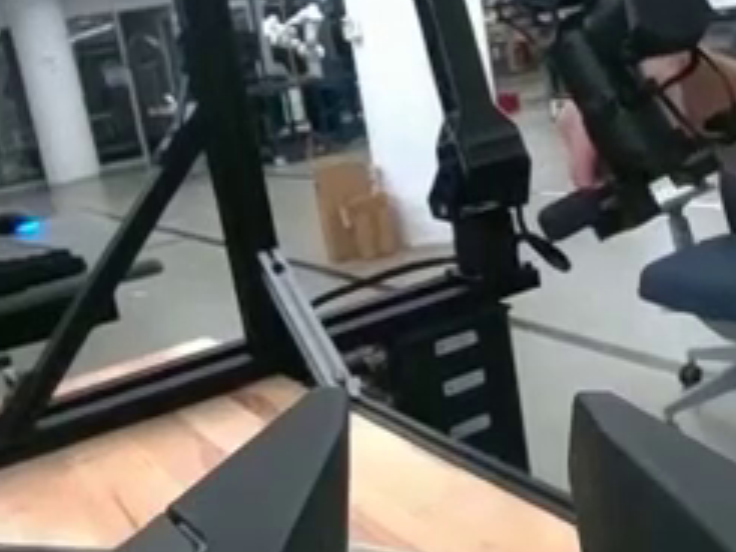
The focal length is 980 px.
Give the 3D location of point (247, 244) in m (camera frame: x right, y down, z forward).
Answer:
(-0.096, -0.025, 0.774)

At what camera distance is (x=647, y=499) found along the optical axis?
8.3cm

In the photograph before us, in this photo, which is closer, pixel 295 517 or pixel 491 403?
pixel 295 517

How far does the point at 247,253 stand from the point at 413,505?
298 millimetres

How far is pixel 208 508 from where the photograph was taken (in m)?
0.075

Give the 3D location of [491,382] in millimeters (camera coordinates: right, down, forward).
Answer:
(113, 97, 895)

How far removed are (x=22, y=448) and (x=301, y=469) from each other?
27.41 inches

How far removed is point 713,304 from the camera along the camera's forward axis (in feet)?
6.698

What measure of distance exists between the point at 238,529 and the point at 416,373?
794mm

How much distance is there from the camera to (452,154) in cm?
85.5

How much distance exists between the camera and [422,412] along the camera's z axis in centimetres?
86.6

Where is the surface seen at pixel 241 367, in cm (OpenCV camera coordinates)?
(-10.4, 7.5, 80.7)

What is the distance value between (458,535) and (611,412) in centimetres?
43.1

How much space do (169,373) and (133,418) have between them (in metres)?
0.061

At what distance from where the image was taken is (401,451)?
619mm

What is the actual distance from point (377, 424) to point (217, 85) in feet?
0.931

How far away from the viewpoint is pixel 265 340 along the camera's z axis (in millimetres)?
808

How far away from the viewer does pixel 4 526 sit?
62.4 cm

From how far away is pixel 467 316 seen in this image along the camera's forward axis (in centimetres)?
88.0
